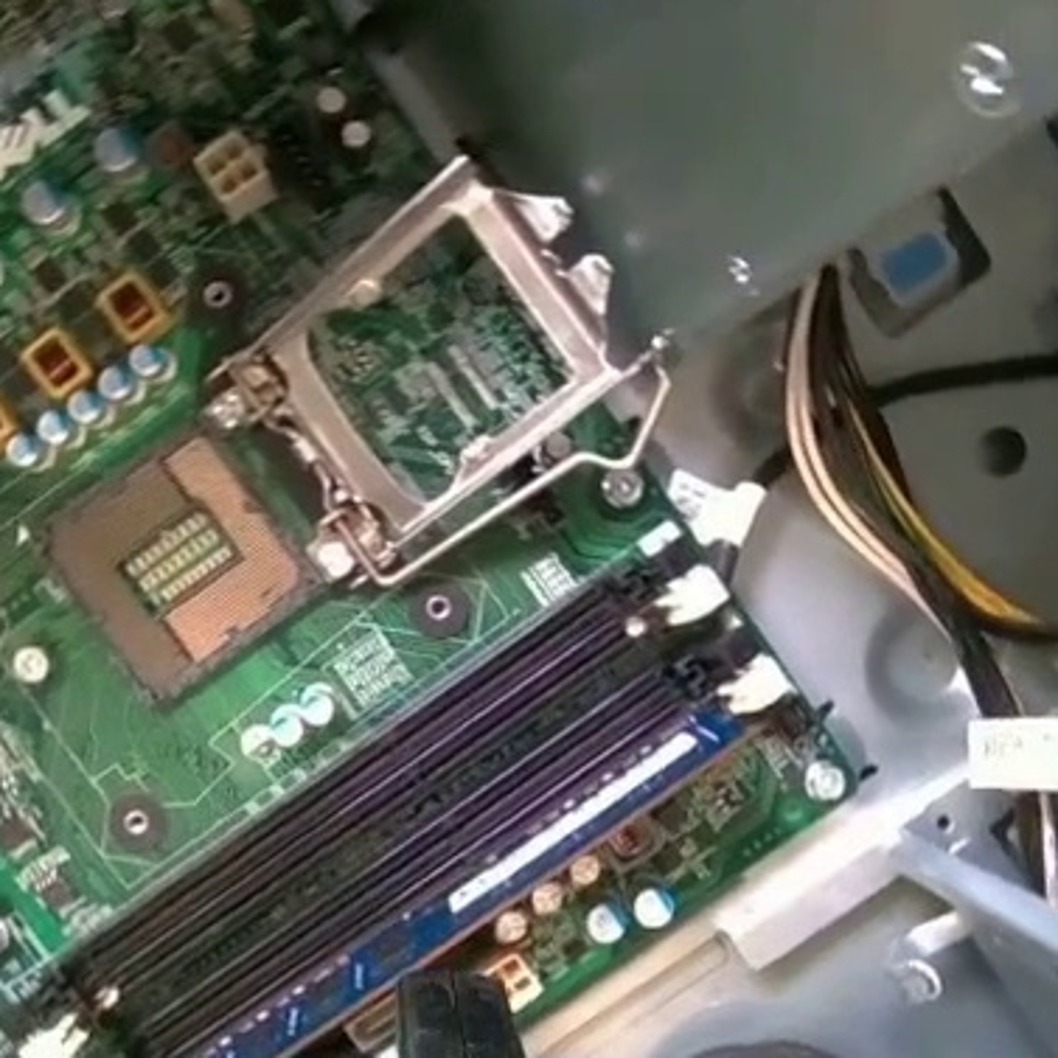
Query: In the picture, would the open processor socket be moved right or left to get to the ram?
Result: Right.
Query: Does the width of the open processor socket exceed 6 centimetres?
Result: No.
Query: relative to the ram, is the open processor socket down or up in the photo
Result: Up.
